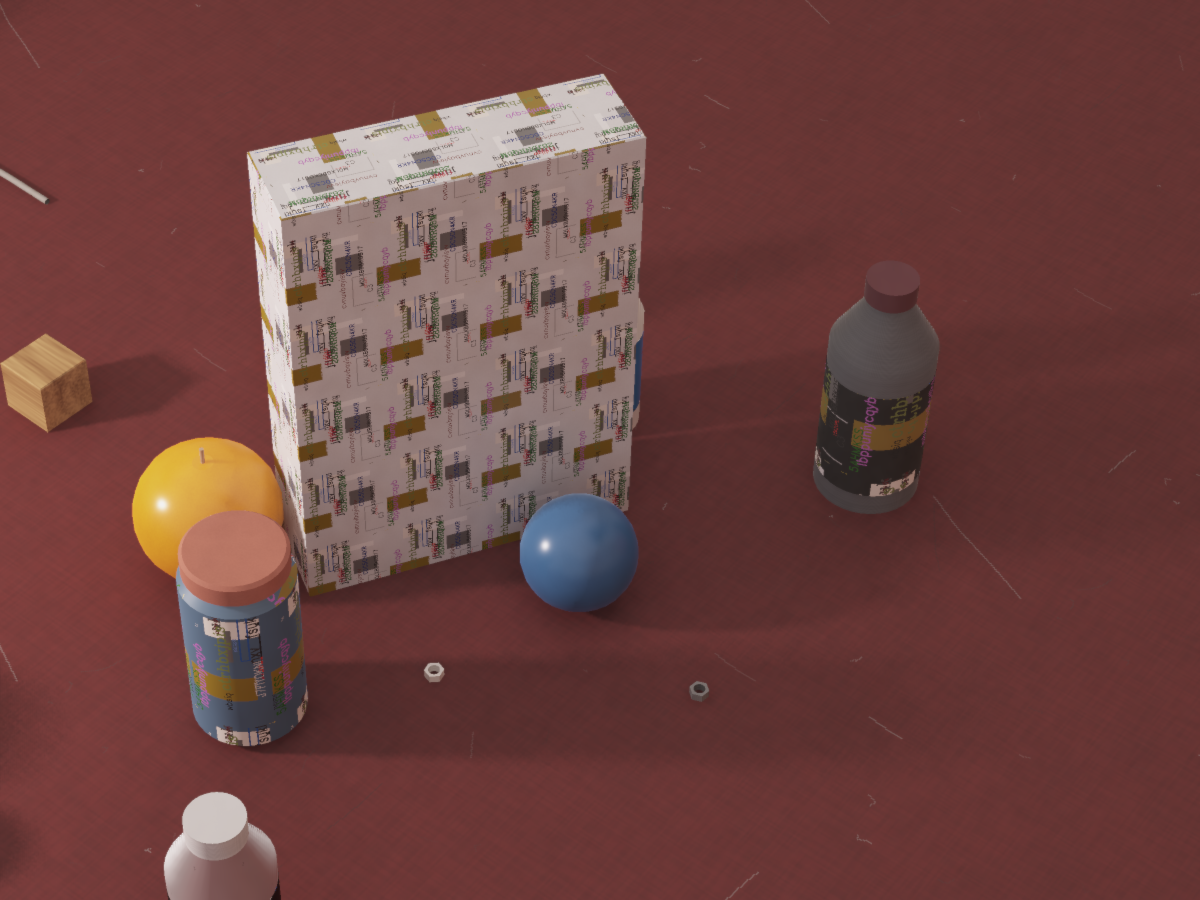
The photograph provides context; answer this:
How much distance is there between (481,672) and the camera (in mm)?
1427

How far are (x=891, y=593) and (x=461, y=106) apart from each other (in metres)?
0.38

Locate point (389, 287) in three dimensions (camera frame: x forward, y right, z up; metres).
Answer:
(1.326, -0.108, 0.083)

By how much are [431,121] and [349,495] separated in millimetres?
220

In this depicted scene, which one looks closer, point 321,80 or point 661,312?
point 661,312

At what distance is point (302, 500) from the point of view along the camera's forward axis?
1408mm

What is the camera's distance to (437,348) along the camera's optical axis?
136.9 centimetres

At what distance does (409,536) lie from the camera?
57.48 inches

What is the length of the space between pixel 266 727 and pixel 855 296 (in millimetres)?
511

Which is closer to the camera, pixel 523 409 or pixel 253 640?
pixel 253 640

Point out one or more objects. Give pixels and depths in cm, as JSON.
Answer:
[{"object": "bottle", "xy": [876, 395], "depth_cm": 145.5}, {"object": "block", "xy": [46, 382], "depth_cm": 153.1}]

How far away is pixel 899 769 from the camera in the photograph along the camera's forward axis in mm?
1386

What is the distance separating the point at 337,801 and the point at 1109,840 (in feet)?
1.33

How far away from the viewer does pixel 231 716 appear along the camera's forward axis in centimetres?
136.2

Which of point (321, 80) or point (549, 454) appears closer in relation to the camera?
point (549, 454)

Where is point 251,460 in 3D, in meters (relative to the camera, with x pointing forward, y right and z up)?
(1.441, -0.194, -0.006)

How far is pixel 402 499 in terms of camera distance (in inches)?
56.58

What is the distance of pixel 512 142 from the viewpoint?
1.32m
